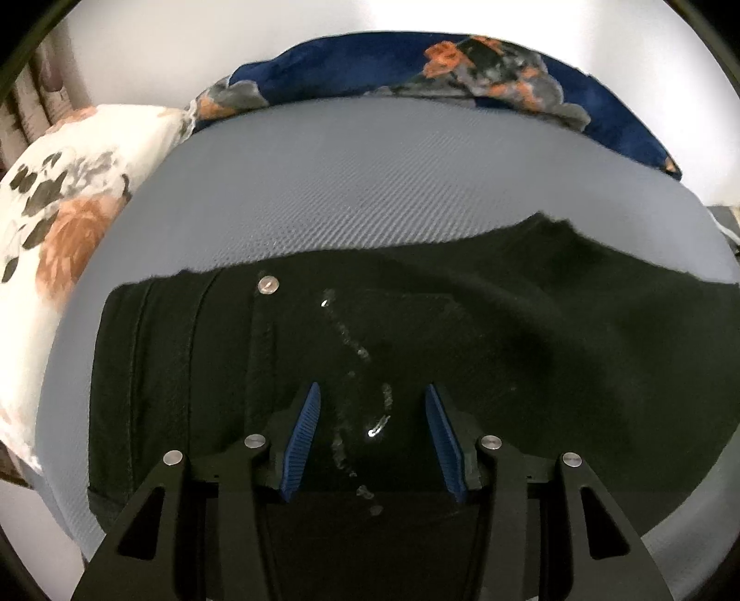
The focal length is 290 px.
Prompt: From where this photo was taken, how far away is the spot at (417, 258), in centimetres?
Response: 15.7 cm.

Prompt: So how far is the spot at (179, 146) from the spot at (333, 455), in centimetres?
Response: 50.4 cm.

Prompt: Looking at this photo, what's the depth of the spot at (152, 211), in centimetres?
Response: 24.5 cm.

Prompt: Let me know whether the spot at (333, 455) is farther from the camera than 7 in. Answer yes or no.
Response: No.

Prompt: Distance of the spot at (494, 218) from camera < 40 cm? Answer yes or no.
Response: Yes.

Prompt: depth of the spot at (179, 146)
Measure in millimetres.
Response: 334 mm.

